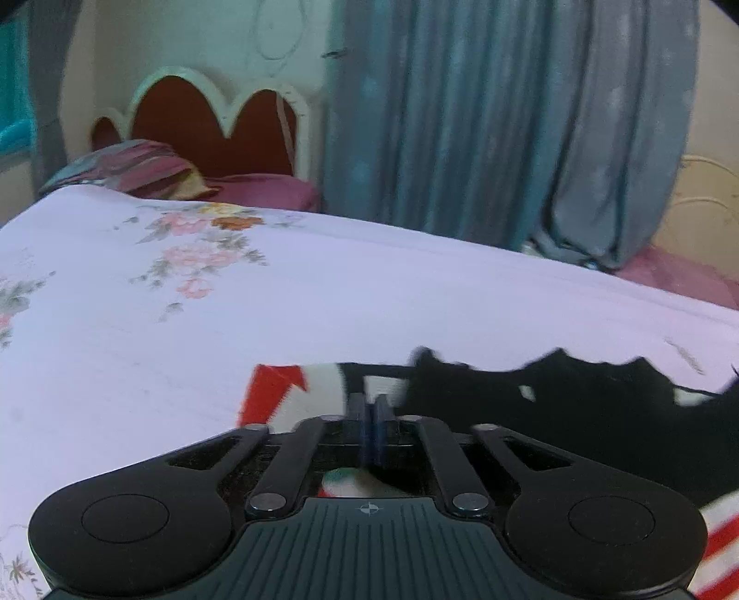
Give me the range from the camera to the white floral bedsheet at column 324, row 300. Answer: 262 mm
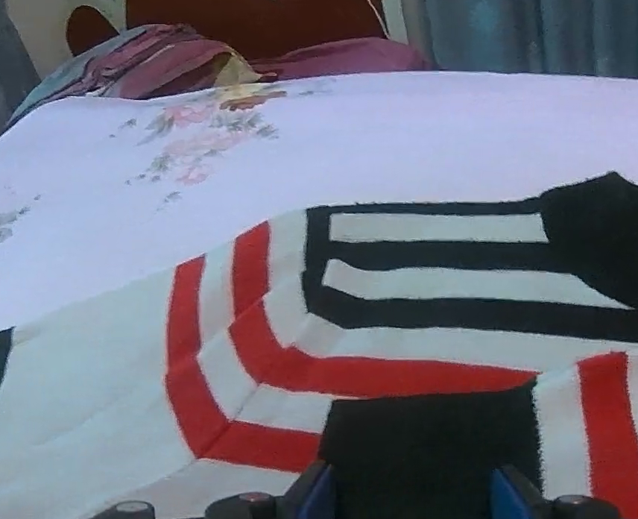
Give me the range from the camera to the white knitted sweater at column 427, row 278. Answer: 247 mm
